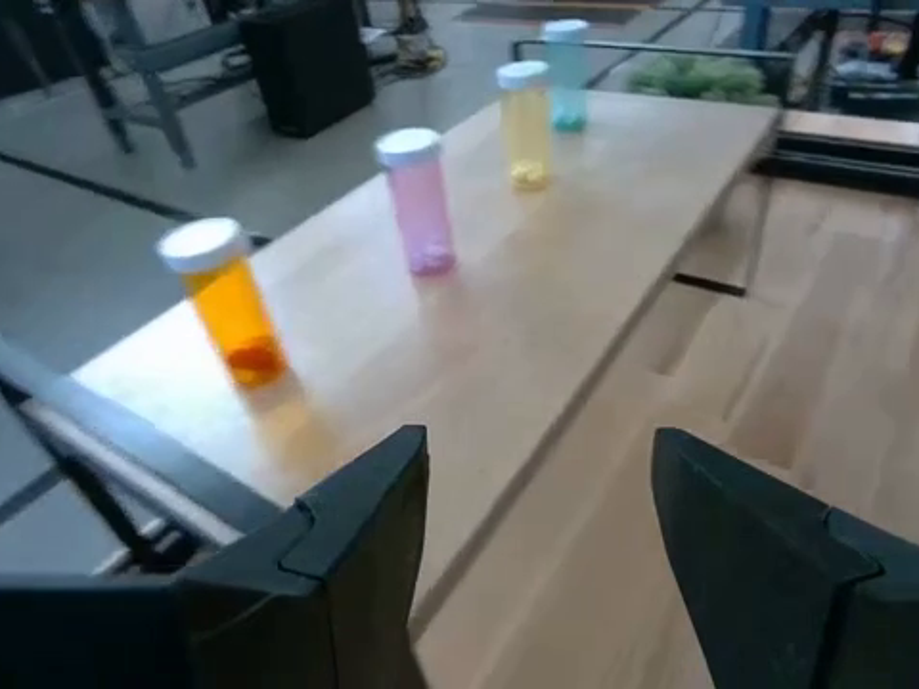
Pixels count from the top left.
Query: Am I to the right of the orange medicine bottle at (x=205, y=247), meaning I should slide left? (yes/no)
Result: yes
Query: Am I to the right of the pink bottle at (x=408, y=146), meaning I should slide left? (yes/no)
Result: yes
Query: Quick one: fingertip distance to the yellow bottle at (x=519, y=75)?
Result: Around 26.2 cm to the yellow bottle at (x=519, y=75).
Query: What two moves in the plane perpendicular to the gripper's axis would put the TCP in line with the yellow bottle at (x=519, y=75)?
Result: It's 0.1 cm right and 7.9 cm up.
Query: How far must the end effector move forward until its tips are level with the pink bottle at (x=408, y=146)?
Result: Roughly 17.0 cm.
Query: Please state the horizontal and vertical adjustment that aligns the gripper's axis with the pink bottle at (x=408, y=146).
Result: It's 4.6 cm left and 4.7 cm up.
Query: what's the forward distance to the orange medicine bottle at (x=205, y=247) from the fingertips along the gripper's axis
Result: Estimated 10.5 cm.
